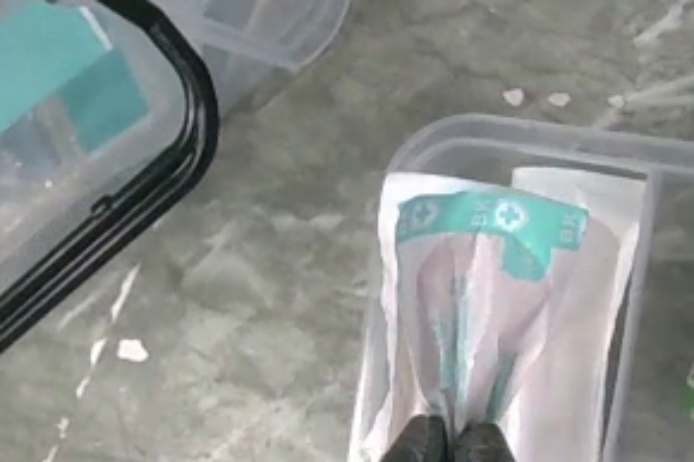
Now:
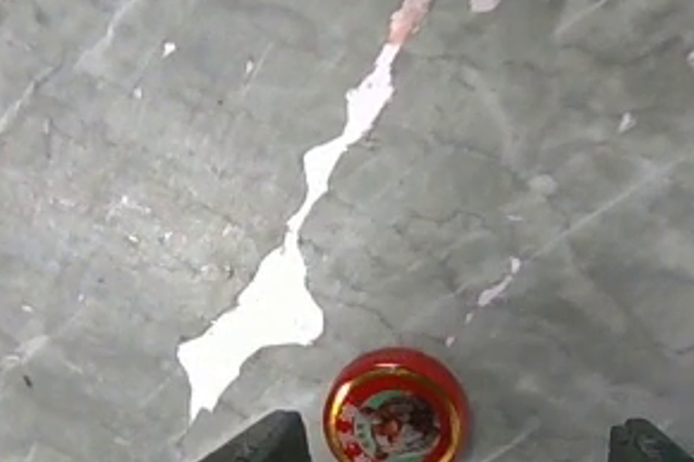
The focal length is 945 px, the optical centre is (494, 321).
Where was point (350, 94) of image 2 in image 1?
out of view
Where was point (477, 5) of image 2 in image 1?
out of view
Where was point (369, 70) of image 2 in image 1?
out of view
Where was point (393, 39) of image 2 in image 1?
out of view
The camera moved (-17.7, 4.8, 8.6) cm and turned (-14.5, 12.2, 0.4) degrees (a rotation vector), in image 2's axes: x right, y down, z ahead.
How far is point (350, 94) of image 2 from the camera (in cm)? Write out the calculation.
Same point in image 1: out of view, so can't triangulate
Estimated depth ≈ 15.6 cm
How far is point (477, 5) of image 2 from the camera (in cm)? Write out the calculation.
Same point in image 1: out of view, so can't triangulate
Estimated depth ≈ 15.1 cm
